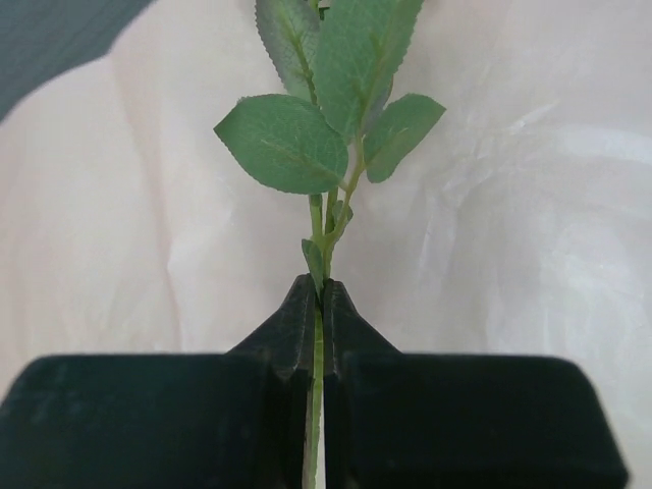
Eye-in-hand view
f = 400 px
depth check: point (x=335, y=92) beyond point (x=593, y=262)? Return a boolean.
false
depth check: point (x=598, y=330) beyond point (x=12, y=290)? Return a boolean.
false
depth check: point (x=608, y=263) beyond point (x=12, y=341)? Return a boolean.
false
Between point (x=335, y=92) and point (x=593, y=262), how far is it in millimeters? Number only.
128
